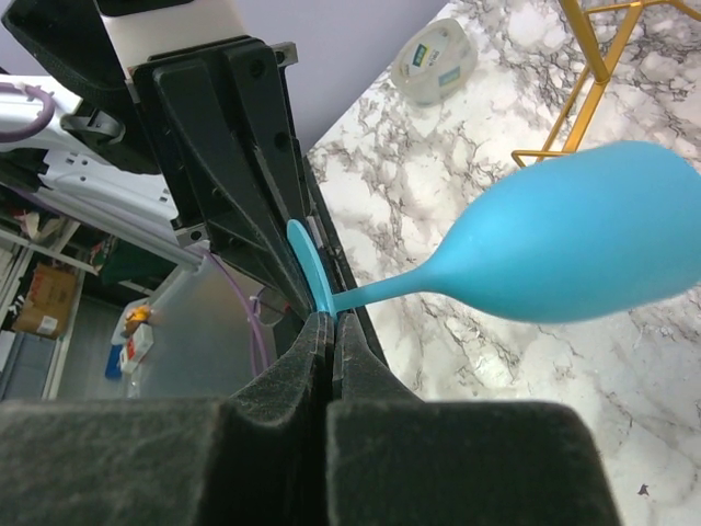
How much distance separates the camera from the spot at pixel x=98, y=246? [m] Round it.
The depth is 2.45 meters.

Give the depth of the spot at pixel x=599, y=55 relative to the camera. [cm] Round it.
It's roughly 34 centimeters from the lens.

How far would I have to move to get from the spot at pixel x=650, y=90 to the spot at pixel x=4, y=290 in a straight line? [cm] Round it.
My estimate is 268 centimeters.

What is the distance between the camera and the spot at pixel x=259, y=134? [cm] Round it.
The camera is 19 centimeters from the spot at pixel x=259, y=134.

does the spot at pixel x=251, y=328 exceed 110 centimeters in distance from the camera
no

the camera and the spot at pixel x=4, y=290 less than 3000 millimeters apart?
yes

